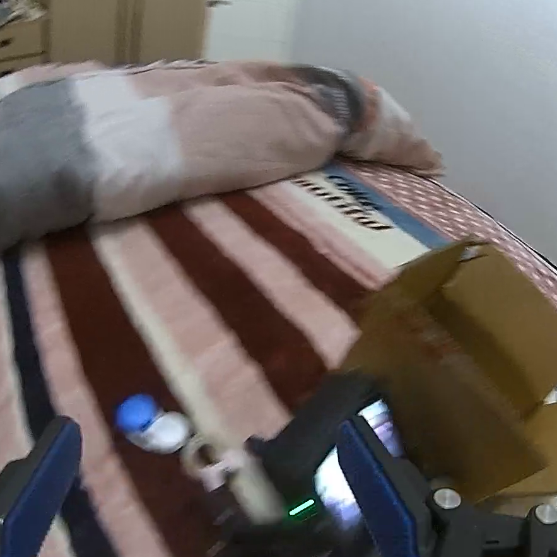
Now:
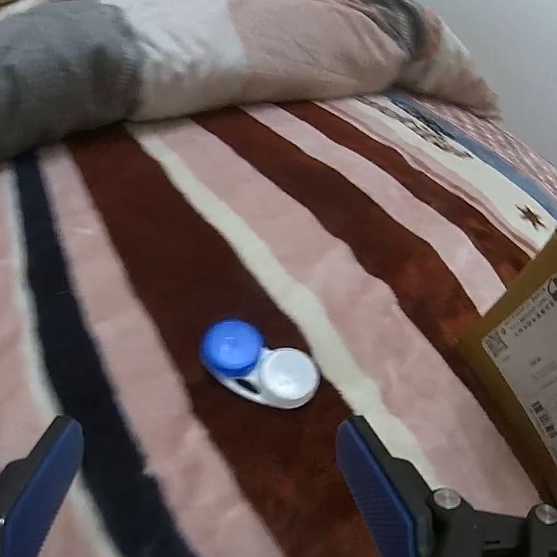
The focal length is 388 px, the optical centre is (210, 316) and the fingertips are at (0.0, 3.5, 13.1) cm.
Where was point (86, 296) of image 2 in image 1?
[52, 377]
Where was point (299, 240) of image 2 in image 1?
[199, 333]
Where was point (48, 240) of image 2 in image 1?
[27, 332]
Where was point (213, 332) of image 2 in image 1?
[127, 402]
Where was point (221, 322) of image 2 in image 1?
[135, 394]
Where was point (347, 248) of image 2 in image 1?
[236, 338]
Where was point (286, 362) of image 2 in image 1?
[171, 421]
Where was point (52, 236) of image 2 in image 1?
[30, 330]
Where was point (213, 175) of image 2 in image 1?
[147, 277]
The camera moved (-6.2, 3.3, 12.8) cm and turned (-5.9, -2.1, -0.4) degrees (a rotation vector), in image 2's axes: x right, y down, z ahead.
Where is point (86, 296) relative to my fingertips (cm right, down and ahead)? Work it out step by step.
Match in image 1: (52, 377)
Lens distortion: too large to triangulate
Estimated depth ≈ 23.3 cm
Right of the camera ≈ -7.7 cm
Down from the camera ≈ -1.2 cm
Offset = (right, down, depth) - fingertips = (-7.7, -1.2, 23.3) - (0.0, 3.5, 13.1) = (-7.7, -4.7, 10.2) cm
Is that point where the fingertips would close? no
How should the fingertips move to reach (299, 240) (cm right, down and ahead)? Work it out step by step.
Match in image 1: (199, 333)
Lens distortion: small
Corrected for the turn = (199, 333) rotated by (5.9, 2.1, 0.4) degrees = (213, 293)
Parallax in x = 213 - 299 = -86 px
Pixels from centre = 213 - 210 = 3 px
Depth = (focal length * move right - pixels from centre * move ahead) / parallax = (388 * (-6.2) - 3 * 12.8) / (-86) = (-2405.6 - 38.4) / (-86) = -2444 / (-86) = 28.4 cm
Right of the camera ≈ 6.8 cm
Down from the camera ≈ -5.8 cm
Offset = (right, down, depth) - fingertips = (6.8, -5.8, 28.4) - (0.0, 3.5, 13.1) = (6.8, -9.3, 15.3) cm
Is that point where the fingertips would close? no
